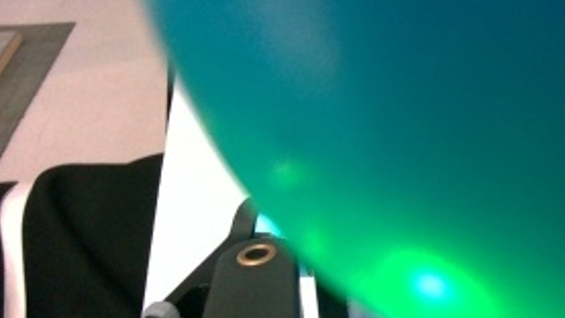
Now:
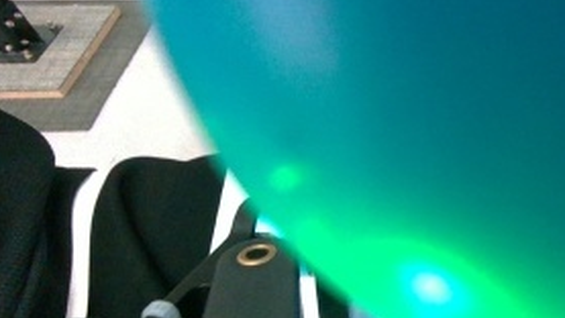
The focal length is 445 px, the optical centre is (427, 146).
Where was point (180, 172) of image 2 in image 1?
[115, 176]
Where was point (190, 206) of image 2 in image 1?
[129, 206]
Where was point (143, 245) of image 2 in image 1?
[82, 245]
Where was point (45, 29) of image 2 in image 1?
out of view
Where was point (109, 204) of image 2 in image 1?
[40, 209]
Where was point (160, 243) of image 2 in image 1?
[100, 242]
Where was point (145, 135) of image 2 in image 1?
hidden
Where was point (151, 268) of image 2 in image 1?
[93, 265]
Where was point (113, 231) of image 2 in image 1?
[48, 235]
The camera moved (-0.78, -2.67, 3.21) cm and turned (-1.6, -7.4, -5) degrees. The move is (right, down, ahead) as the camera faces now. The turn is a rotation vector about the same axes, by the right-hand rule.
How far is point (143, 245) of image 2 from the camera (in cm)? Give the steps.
Match in image 1: (82, 245)
Lens distortion: small
Without the rotation = (82, 245) rotated by (1.6, 7.4, 5) degrees = (161, 199)
Shift in y = 199 − 245 = -46 px
Pixels from centre = 199 − 146 = 53 px
Depth = (focal length × move down − pixels from centre × move ahead) ÷ shift = (445 × (-2.67) − 53 × 3.21) ÷ (-46) = (-1188.15 − 170.13) ÷ (-46) = -1358.28 ÷ (-46) = 29.5 cm
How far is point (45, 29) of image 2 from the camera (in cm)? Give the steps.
Match in image 1: out of view, so can't triangulate
Depth ≈ 135.6 cm
